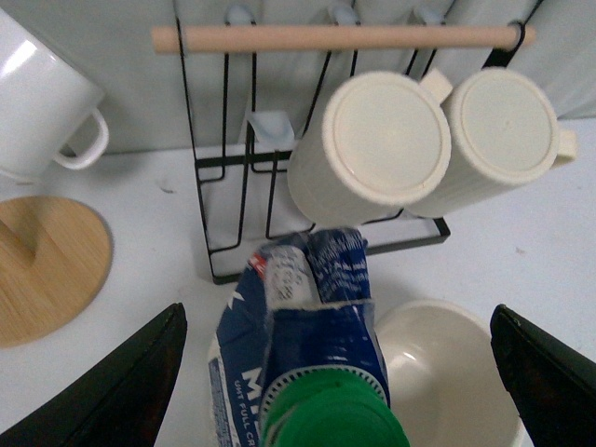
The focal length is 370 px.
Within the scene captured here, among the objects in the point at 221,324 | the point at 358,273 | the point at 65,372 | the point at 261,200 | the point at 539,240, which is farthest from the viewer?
the point at 539,240

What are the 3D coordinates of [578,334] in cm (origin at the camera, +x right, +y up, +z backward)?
(25.0, -9.4, -32.8)

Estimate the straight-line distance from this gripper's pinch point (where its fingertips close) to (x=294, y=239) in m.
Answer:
0.02

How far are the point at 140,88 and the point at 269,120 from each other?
0.15 meters

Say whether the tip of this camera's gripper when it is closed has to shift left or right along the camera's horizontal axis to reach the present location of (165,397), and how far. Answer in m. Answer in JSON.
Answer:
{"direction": "left", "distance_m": 0.040}

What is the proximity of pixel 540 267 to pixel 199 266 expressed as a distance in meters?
0.32

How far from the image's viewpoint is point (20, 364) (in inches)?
9.88

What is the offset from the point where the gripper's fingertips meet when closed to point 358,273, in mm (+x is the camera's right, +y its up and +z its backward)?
(7, 10, 5)

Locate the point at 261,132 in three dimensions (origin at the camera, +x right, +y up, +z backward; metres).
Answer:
(-0.018, 0.047, -0.181)

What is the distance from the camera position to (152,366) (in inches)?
3.12

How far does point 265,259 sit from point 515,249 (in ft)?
1.12

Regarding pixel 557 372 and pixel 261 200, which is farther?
pixel 261 200

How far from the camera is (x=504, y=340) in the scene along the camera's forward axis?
92 mm

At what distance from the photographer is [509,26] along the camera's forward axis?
24.3 centimetres

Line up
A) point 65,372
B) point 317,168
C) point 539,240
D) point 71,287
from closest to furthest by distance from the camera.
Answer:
point 317,168, point 65,372, point 71,287, point 539,240

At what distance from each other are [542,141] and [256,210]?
0.741ft

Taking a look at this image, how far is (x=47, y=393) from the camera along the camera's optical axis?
0.24m

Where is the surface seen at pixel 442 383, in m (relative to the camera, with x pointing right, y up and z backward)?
(0.104, -0.111, -0.265)

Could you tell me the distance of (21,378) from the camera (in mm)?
247

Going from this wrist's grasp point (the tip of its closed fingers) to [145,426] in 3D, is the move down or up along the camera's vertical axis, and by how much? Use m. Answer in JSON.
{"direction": "down", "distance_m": 0.021}

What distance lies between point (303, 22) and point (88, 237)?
23.1 centimetres

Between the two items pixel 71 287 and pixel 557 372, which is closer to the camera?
pixel 557 372

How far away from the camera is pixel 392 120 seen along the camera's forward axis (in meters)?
0.19

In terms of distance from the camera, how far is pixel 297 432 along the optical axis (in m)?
0.07

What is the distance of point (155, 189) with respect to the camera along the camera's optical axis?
34.5cm

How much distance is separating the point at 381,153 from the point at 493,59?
0.14 metres

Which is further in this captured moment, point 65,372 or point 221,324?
point 65,372
